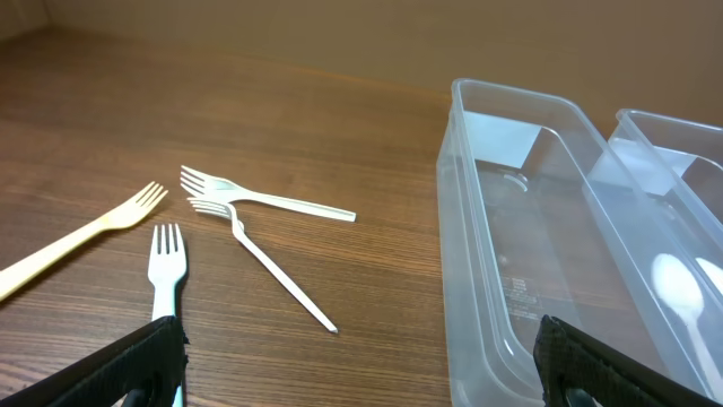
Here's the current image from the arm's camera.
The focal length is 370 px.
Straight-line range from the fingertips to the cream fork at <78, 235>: 27.9cm.
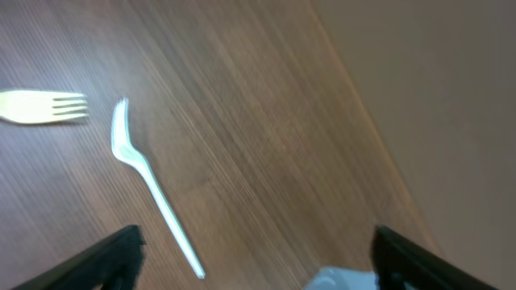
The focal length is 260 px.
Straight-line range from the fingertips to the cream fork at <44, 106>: 20.8cm.
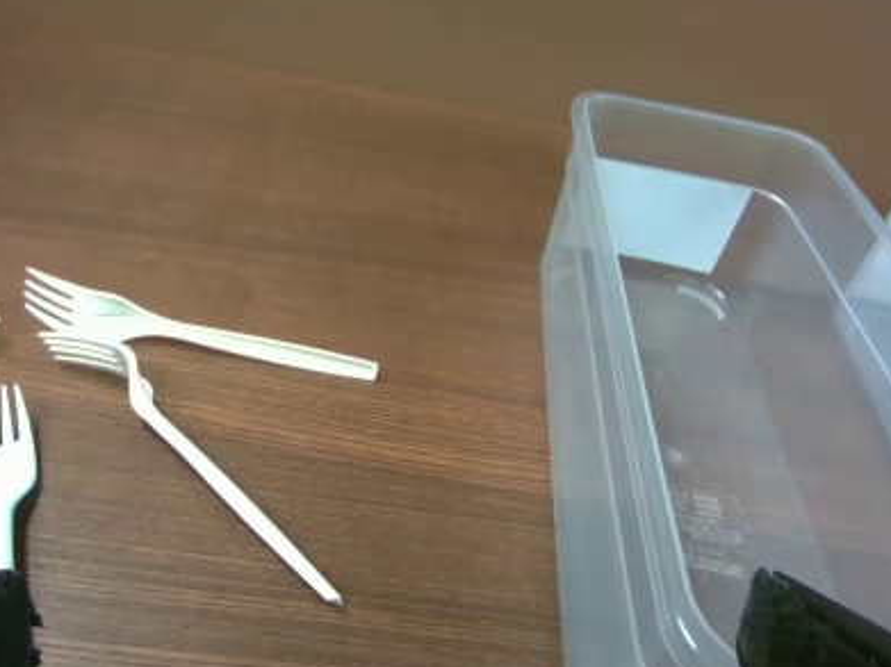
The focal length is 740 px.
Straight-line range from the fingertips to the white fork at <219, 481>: 19.8cm.
